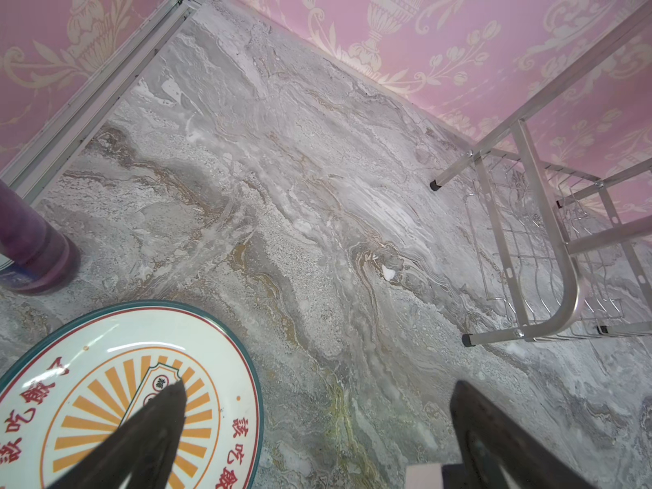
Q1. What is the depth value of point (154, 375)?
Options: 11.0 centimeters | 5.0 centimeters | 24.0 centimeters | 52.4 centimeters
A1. 24.0 centimeters

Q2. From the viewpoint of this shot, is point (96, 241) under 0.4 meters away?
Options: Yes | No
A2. Yes

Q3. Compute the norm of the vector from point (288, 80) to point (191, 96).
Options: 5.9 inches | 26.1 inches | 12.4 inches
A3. 5.9 inches

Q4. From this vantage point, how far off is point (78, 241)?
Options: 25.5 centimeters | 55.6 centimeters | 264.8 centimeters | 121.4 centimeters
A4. 25.5 centimeters

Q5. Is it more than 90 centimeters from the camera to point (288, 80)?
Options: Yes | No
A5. No

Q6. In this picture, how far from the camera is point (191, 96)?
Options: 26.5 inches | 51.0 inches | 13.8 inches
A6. 13.8 inches

